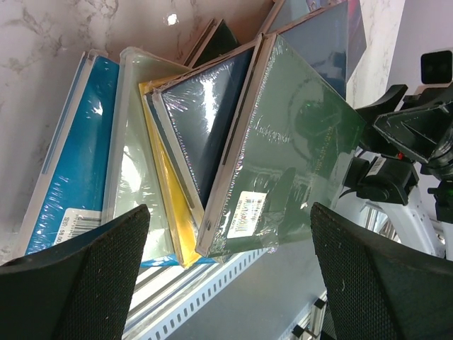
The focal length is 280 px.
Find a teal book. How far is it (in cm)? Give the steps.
Position in the image: (294, 134)
Endpoints: (259, 248), (314, 70)
Apparent size = √((314 - 259)² + (248 - 70)²) = 186 px
Real size ≈ 14.7 cm
Depth = focal length · real size / apparent size = 280 · 14.7 / 186 = 22.1 cm
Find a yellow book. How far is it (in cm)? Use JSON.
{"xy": [181, 222], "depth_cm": 21.1}
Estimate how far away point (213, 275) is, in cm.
40.0
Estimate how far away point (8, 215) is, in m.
0.197
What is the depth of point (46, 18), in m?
0.177
